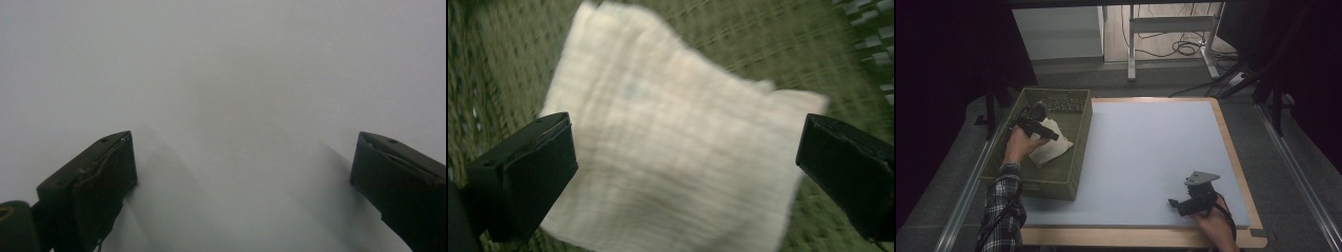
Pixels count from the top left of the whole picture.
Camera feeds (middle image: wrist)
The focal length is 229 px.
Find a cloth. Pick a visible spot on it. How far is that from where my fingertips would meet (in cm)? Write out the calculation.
Where the fingertips would meet: at (691, 130), depth ~ 11.2 cm
Cloth: at (675, 142), depth ~ 15.8 cm
Forward = object depth - fingertip depth = 15.8 - 11.2 = 4.6 cm
Right of the fingertips ~ -0.7 cm
Down from the fingertips ~ 0.9 cm
Distance = sqrt(forward**2 + right**2 + down**2) = sqrt(4.6**2 + (-0.7)**2 + 0.9**2) = 4.7 cm
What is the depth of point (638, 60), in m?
0.164
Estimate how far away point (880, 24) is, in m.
0.130
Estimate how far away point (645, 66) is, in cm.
16.3
